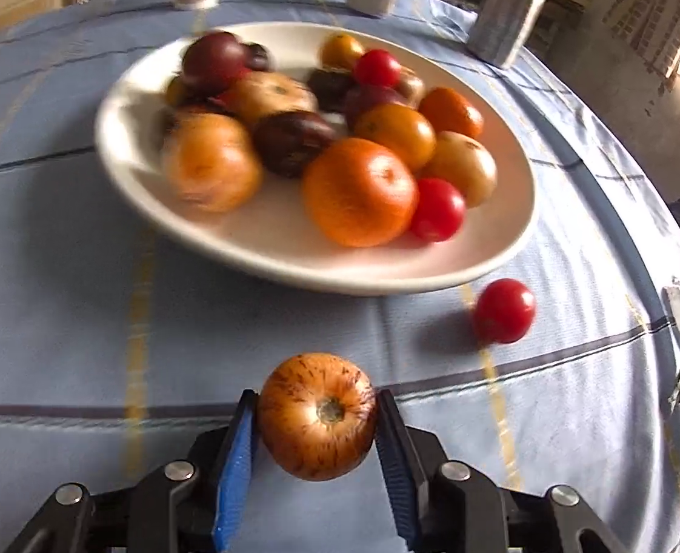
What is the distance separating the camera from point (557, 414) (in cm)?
15.9

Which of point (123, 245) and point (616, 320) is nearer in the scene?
point (123, 245)

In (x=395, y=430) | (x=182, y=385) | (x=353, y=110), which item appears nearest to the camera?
(x=395, y=430)

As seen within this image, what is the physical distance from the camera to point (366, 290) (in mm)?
128

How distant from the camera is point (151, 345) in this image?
0.137 meters

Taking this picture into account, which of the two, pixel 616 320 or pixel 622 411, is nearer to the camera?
pixel 622 411

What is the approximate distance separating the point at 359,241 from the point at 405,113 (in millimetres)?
72

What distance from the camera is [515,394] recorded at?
16.1 centimetres

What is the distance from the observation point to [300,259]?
0.158m

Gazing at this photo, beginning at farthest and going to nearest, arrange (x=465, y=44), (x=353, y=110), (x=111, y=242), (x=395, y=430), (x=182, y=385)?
(x=465, y=44) → (x=353, y=110) → (x=111, y=242) → (x=182, y=385) → (x=395, y=430)

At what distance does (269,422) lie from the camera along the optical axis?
0.100 metres

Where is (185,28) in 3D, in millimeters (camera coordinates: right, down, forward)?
(-158, -271, 310)

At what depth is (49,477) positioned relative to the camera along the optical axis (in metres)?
0.096

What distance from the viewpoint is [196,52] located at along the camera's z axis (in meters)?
0.160

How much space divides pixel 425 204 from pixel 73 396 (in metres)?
0.175

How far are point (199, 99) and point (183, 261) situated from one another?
0.092 meters

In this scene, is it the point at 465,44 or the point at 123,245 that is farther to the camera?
the point at 465,44

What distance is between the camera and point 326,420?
0.101m

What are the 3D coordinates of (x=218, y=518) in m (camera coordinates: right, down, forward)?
(-0.025, 0.050, 0.062)

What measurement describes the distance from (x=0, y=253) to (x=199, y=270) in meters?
0.122

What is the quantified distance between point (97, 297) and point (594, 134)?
51.5 cm

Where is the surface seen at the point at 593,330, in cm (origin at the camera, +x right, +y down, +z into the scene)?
(16.2, 3.0, 19.6)

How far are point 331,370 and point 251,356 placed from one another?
0.048 m
